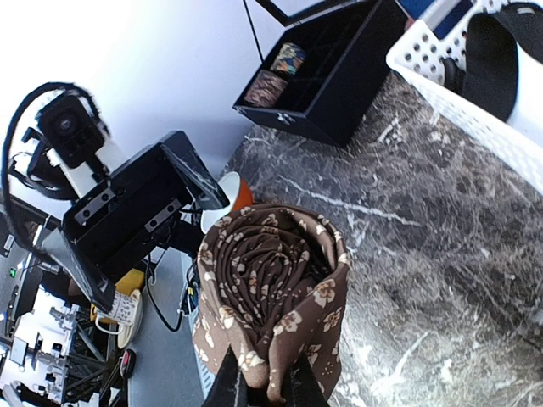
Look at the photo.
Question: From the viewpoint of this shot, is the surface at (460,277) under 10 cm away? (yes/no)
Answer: no

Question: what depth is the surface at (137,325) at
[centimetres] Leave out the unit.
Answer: 71.8

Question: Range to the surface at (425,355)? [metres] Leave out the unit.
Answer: 0.179

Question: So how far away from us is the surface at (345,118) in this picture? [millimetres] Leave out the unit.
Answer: 360

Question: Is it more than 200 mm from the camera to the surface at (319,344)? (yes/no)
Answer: no

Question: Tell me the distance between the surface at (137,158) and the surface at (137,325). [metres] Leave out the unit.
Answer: 0.686

